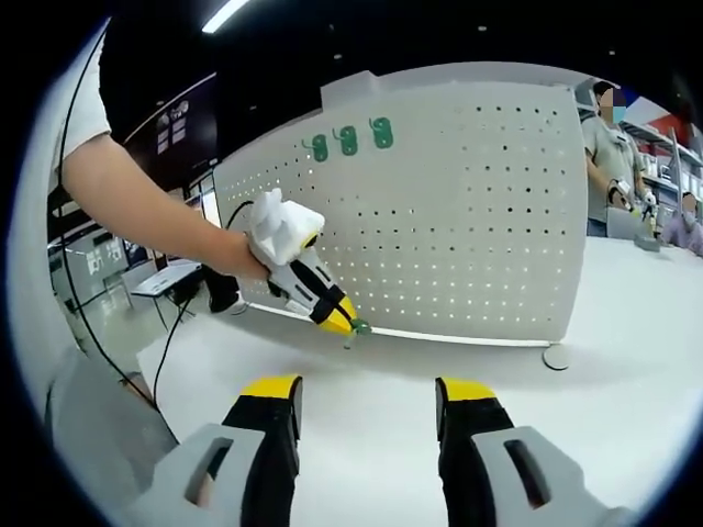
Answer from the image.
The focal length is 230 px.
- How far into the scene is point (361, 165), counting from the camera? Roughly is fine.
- about 30 cm
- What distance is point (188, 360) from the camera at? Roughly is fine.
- about 35 cm
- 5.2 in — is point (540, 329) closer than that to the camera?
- nope
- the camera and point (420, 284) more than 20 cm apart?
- yep
